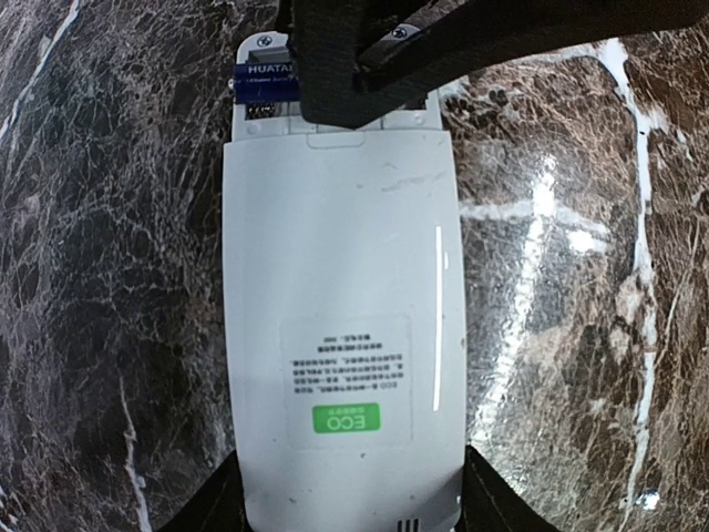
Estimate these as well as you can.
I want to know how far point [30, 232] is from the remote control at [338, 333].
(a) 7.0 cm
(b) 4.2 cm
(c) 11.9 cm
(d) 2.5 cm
(c) 11.9 cm

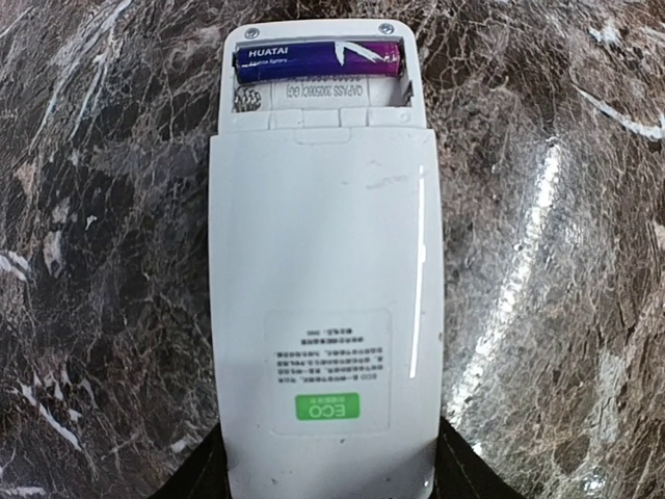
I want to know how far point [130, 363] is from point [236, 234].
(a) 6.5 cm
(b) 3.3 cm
(a) 6.5 cm

